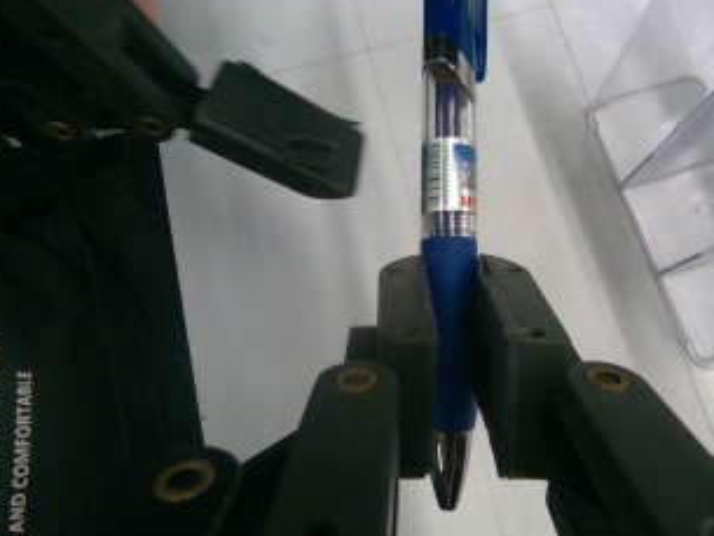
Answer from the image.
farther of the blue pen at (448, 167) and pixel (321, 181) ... Pixel (321, 181).
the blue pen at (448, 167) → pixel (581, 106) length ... 17 cm.
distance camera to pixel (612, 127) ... 22 cm.
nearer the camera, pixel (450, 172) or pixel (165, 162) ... Pixel (450, 172).
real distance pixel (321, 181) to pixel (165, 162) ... 15 cm.
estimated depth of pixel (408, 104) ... 24 cm.
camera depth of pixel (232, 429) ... 21 cm.
